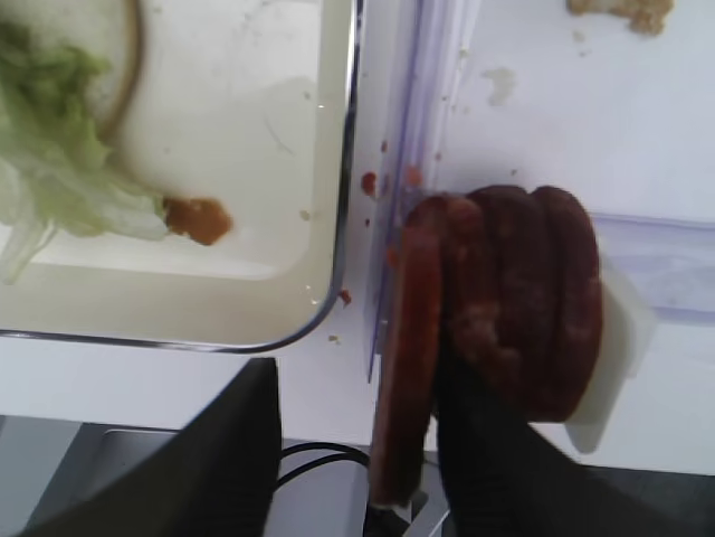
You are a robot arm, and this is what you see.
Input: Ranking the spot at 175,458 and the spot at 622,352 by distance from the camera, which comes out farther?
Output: The spot at 622,352.
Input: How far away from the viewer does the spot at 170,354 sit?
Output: 19.3 cm.
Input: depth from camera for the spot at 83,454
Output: 39.6 cm.
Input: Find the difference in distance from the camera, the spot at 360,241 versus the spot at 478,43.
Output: 2.8 cm.
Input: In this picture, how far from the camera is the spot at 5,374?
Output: 19.8 cm.
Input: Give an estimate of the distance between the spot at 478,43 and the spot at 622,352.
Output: 8.4 cm.
